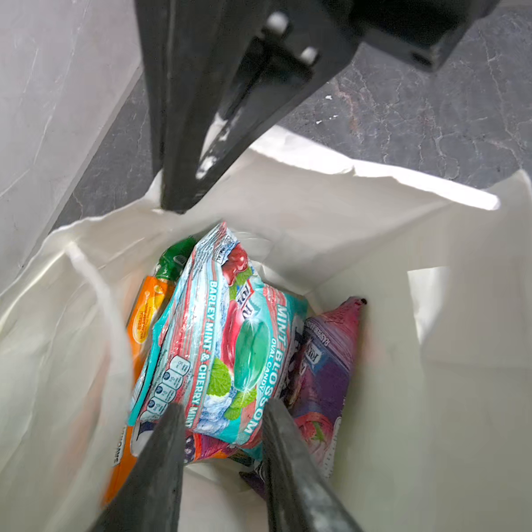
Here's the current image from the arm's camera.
> distance gripper fingertips→the teal-red packet at (213, 345) (inches)? Digits only.
4.1
